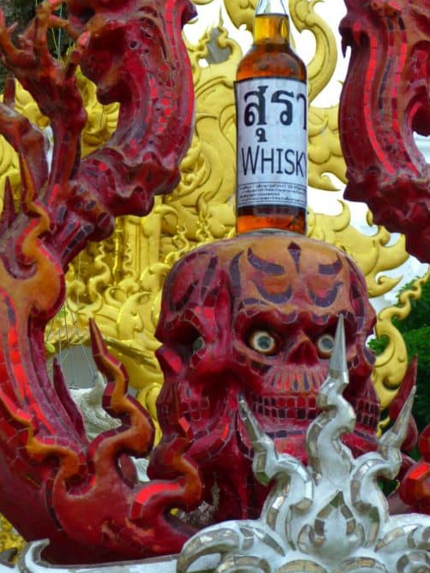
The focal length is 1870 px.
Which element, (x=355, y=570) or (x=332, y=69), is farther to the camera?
(x=332, y=69)

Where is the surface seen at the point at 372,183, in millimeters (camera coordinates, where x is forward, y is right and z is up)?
(2943, 248, 163)

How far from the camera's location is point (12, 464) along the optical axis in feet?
8.78

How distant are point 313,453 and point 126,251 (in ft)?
10.0

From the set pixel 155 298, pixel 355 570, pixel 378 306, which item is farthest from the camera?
pixel 378 306

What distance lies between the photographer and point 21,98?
5.61 meters

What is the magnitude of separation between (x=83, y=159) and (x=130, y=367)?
260 centimetres

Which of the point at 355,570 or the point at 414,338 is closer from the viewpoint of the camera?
the point at 355,570

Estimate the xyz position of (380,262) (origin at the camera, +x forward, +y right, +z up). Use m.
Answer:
(5.60, 0.49, 0.07)

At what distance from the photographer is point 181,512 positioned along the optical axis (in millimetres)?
2983

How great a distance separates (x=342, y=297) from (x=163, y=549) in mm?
479

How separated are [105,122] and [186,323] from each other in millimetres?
2769

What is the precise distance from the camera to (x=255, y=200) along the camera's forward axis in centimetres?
295

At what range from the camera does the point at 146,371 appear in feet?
17.8

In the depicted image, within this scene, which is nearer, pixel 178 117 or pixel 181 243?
pixel 178 117

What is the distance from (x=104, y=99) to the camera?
9.64 feet

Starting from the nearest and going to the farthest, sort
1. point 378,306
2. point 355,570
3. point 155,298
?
point 355,570
point 155,298
point 378,306

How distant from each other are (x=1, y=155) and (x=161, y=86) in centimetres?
264

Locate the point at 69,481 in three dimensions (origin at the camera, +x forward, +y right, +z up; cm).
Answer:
(265, -21, -28)

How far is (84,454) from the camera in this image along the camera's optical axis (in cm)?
266

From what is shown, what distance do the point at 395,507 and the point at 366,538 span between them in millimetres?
296

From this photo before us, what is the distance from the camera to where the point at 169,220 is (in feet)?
18.5

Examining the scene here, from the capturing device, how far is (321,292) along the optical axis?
2.82 m
